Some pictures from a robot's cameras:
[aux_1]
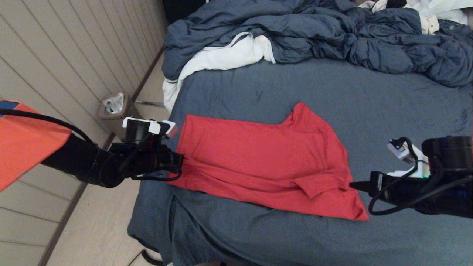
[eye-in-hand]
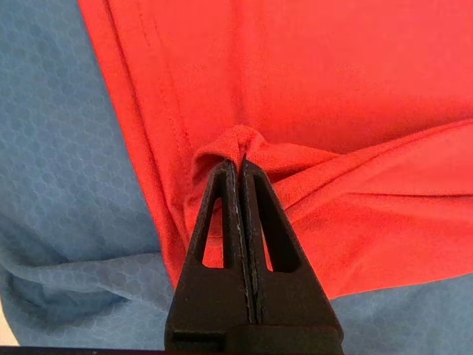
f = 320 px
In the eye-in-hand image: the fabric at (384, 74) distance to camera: 19cm
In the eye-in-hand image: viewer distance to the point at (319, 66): 18cm
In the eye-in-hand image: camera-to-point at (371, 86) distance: 19cm
